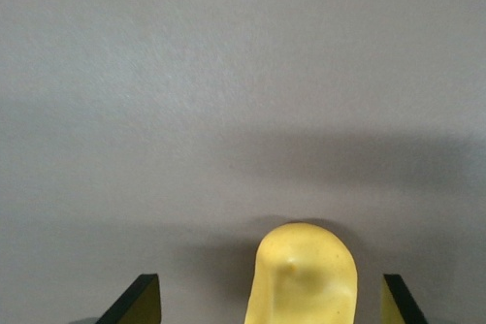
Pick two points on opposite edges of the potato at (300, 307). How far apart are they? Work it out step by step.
True span ≈ 5.1 cm
Edges: (249, 299), (354, 316)
Span in the image = √((354 − 249)² + (316 − 299)²) = 106 px
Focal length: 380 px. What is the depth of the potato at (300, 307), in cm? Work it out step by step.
Distance from the camera = focal length × true span ÷ span in the image = 380 × 5.1 ÷ 106 = 18.3 cm
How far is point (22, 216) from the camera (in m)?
0.206
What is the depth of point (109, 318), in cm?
11.8
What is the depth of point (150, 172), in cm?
20.4
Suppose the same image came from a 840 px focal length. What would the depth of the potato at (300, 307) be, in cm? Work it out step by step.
Distance from the camera = focal length × true span ÷ span in the image = 840 × 5.1 ÷ 106 = 40.4 cm
